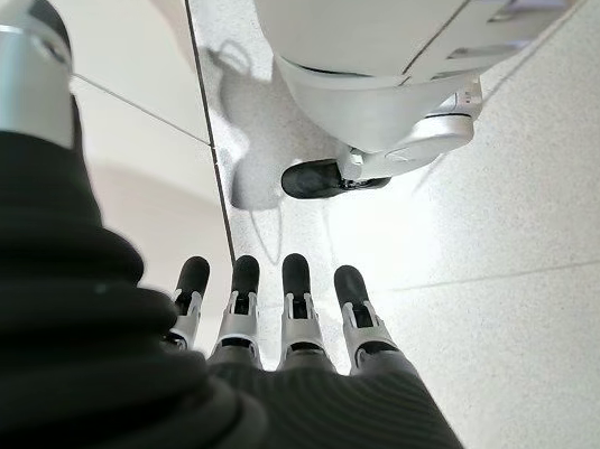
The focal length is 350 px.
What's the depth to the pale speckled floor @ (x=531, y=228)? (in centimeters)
62.3cm.
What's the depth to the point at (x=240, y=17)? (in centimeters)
62.0cm.
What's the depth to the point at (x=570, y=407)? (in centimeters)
62.5cm.
